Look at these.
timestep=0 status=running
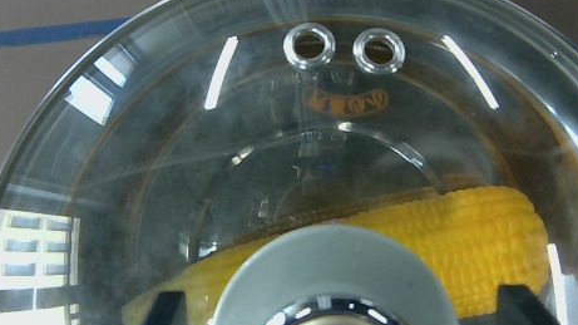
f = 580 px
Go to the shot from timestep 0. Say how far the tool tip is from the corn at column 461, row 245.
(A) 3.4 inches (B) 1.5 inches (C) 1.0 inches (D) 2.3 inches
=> (A) 3.4 inches
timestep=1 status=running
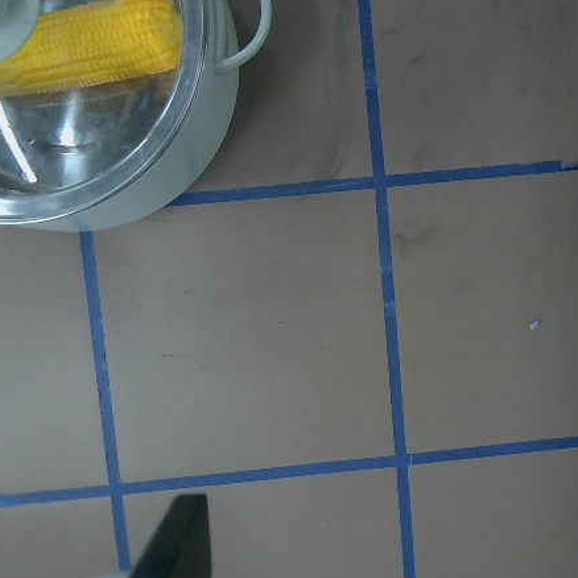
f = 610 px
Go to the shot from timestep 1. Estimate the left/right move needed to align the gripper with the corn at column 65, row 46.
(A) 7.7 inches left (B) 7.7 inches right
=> (A) 7.7 inches left
